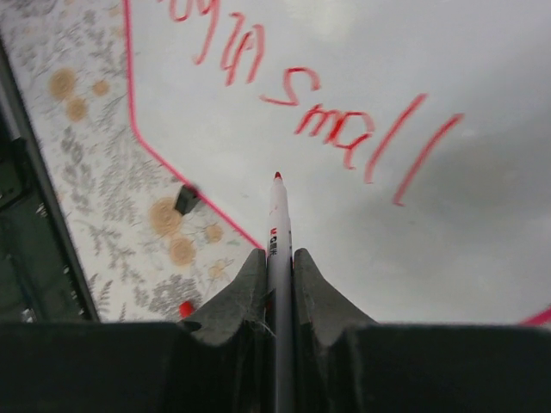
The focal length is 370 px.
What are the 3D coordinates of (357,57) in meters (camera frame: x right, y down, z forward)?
(0.042, -0.075, 0.187)

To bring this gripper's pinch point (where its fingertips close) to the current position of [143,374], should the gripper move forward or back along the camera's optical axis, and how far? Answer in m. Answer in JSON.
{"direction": "back", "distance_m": 0.118}

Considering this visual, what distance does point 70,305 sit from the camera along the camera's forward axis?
0.407 meters

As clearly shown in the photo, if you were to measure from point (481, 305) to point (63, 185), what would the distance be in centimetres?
43.0

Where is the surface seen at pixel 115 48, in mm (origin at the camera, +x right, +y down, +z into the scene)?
(-184, -182, 432)

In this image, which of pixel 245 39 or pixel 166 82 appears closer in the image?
pixel 245 39

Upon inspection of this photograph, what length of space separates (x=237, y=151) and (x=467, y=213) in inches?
6.59

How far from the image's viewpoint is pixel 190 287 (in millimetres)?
376

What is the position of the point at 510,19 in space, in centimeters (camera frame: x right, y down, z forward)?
(9.0, -7.2, 14.0)

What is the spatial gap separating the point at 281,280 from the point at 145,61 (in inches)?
10.03

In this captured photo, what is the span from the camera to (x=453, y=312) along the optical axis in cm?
22.8

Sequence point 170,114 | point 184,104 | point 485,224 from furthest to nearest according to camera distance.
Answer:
point 170,114 → point 184,104 → point 485,224

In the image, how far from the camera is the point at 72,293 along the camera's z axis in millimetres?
408

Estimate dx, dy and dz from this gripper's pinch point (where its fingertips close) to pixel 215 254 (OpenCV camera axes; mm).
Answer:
(-62, 28, 224)

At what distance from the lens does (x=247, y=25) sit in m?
0.222

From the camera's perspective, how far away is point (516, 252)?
183 mm

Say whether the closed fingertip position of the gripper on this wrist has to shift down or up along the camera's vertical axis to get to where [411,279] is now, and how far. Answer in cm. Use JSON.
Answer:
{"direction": "down", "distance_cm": 2.7}

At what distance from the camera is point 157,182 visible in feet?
1.308

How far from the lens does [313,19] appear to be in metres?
0.193

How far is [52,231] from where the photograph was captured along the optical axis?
42.5 centimetres

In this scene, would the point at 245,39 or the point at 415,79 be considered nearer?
the point at 415,79

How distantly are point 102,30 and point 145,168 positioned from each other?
0.181 m

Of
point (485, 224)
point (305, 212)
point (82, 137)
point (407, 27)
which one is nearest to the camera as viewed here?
point (407, 27)

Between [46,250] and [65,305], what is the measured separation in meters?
0.067

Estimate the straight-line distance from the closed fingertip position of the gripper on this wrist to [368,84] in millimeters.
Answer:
103

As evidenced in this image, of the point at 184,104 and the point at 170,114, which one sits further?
the point at 170,114

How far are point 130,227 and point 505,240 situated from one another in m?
0.347
